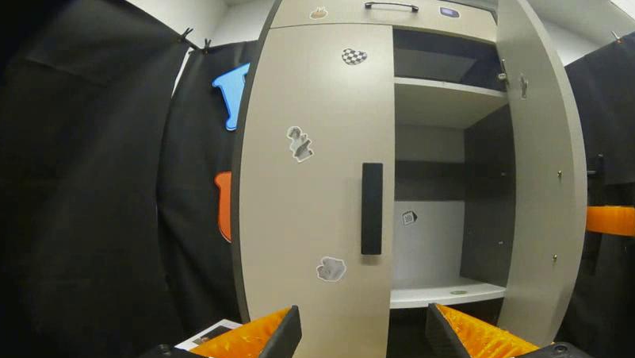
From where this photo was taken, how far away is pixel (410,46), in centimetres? ~44.8 centimetres
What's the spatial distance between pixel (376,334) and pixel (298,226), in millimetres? ~245 millimetres
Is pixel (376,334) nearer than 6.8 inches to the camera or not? no
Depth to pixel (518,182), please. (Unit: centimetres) ~33.5 centimetres
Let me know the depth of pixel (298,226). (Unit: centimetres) ~37.0 centimetres
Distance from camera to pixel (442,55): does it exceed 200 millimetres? yes
